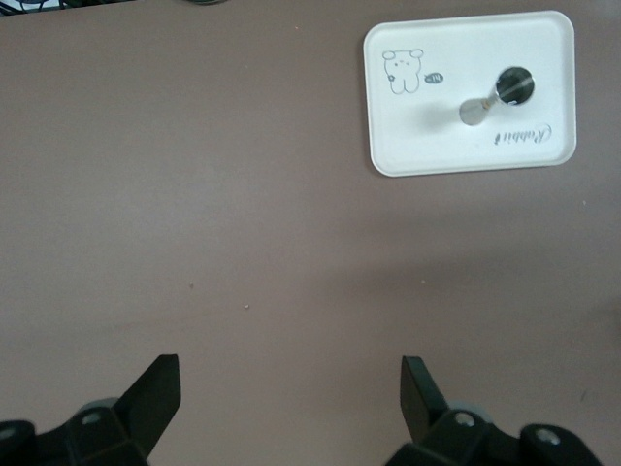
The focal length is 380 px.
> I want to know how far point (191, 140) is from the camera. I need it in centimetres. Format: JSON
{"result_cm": 55.9}
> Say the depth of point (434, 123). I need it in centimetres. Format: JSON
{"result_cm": 55.9}
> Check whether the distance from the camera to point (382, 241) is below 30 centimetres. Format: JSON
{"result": false}
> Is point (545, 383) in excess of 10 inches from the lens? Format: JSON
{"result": true}
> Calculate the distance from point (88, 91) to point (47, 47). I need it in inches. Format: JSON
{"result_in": 3.4}
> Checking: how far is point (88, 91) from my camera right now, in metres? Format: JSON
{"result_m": 0.552}
